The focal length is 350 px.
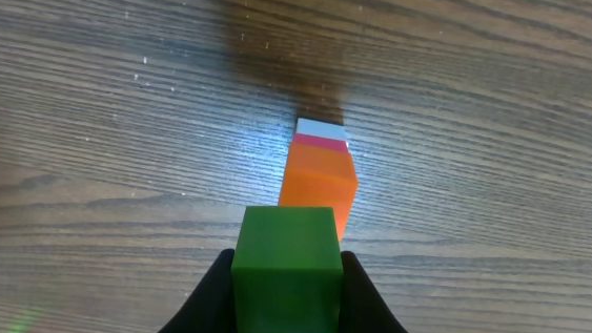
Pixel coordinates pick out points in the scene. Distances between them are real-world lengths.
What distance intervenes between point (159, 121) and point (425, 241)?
6.97 inches

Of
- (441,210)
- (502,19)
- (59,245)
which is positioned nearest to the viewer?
(502,19)

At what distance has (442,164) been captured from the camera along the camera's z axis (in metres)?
0.199

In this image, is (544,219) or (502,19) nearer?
(502,19)

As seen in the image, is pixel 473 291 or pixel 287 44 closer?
pixel 287 44

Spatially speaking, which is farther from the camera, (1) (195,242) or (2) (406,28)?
(1) (195,242)

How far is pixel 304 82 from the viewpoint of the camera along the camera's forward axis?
182 millimetres

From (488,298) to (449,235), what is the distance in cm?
6.1

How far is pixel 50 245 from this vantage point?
23.1cm

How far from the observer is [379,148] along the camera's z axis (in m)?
0.196

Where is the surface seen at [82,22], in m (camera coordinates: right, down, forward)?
(-0.110, -0.074, 0.173)

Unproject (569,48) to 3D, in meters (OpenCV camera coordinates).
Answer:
(0.135, -0.058, 0.172)

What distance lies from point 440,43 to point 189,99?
0.437 ft

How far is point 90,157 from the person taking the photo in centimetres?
20.3

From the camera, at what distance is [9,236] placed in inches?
9.03

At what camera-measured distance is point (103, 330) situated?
0.864 feet

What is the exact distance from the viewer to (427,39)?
6.77 inches

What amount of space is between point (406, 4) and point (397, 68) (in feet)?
0.099

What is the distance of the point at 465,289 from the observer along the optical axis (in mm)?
234

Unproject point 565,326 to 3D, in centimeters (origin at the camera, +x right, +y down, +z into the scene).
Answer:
(18.8, 11.2, 24.4)

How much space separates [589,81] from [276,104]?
6.34 inches

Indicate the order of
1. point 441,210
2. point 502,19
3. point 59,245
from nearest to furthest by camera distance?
point 502,19 < point 441,210 < point 59,245
